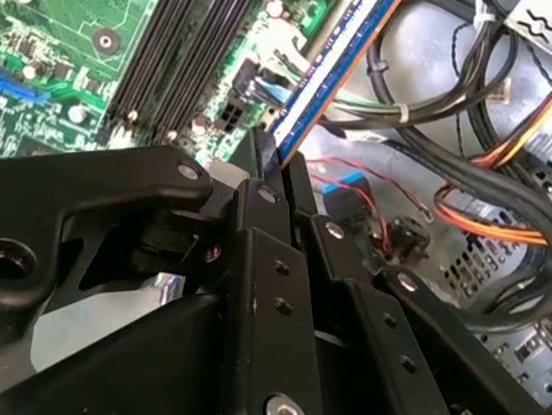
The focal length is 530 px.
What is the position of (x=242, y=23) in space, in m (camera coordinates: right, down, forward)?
(-0.015, -0.081, 0.227)

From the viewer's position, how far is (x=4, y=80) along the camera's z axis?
0.765ft

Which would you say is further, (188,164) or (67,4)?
(67,4)

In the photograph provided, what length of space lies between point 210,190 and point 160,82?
13.9 cm

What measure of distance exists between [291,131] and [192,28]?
0.337ft

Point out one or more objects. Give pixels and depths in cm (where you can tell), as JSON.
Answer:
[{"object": "bundled cables", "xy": [514, 198]}, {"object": "ram", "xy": [347, 50], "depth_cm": 14.5}]

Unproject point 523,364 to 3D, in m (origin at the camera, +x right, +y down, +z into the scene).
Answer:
(0.116, 0.073, 0.256)

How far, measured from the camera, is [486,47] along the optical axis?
0.697 ft

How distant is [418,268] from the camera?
321 mm

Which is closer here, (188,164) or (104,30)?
(188,164)

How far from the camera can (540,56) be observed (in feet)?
0.718

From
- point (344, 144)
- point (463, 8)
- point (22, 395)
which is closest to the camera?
point (22, 395)

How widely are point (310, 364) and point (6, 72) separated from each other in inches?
8.63

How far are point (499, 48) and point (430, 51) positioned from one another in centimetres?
3.1

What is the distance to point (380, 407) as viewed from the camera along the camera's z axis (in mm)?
77

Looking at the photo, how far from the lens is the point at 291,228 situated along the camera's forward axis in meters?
0.128

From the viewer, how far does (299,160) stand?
0.503 ft

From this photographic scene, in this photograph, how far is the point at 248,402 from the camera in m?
0.064
